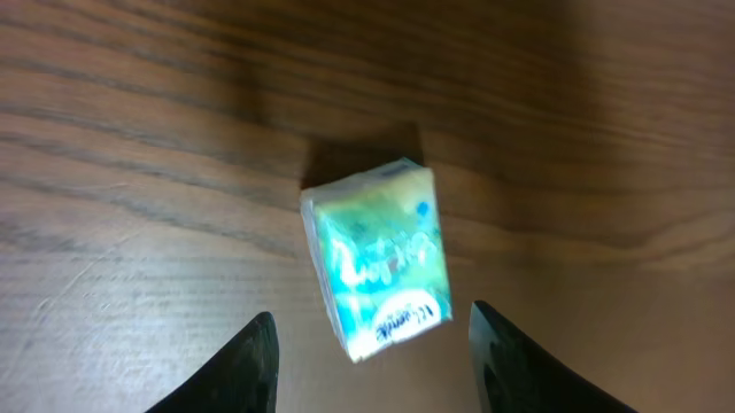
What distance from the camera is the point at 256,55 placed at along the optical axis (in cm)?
14.2

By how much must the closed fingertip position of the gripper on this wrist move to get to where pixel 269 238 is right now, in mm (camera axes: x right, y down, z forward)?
(-40, -21, 65)

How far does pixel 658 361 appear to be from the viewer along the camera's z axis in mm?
292

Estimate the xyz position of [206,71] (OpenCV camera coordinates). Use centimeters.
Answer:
(-5.8, -4.9, 13.7)

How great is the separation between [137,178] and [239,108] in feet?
0.149

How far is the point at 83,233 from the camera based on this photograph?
0.442 ft

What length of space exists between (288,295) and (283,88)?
0.295 ft

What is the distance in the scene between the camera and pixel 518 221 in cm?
20.8

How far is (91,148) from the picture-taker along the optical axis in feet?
0.425

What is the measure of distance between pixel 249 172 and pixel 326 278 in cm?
5.3

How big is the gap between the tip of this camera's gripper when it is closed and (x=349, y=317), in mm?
55

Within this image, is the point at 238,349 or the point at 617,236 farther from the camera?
the point at 617,236

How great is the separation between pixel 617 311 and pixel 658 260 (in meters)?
0.047

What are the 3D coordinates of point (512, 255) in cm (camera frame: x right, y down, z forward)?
(8.5, 2.9, 21.2)

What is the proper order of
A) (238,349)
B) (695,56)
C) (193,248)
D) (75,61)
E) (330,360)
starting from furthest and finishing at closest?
1. (695,56)
2. (330,360)
3. (193,248)
4. (75,61)
5. (238,349)

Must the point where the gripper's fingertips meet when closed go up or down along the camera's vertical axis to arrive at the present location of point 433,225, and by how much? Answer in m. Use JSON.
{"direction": "up", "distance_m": 0.026}

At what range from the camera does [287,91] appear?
0.148m

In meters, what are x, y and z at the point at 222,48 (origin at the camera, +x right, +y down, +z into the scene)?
(-0.052, -0.058, 0.137)

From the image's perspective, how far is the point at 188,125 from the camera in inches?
5.46

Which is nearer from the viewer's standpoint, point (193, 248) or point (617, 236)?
point (193, 248)

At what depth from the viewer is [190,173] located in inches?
5.61

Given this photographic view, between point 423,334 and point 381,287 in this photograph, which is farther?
point 423,334

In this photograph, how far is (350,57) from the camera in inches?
6.07

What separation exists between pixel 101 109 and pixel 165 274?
0.066 m

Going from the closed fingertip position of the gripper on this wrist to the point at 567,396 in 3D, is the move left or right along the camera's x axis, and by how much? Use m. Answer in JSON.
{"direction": "right", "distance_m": 0.031}

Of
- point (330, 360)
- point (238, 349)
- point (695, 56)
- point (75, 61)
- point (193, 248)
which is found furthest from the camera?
point (695, 56)

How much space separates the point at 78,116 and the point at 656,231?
327 mm
